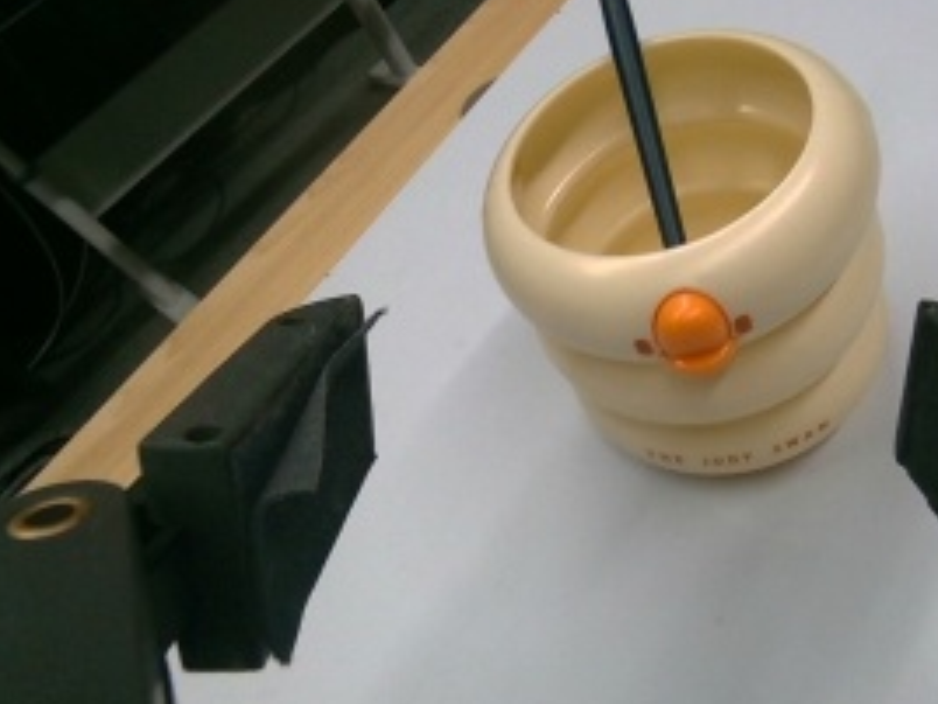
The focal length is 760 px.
I'm about to grab the cream ringed pen holder at x=712, y=334. How wide is it?
A: 4 inches B: 1 inch C: 2 inches
A: 4 inches
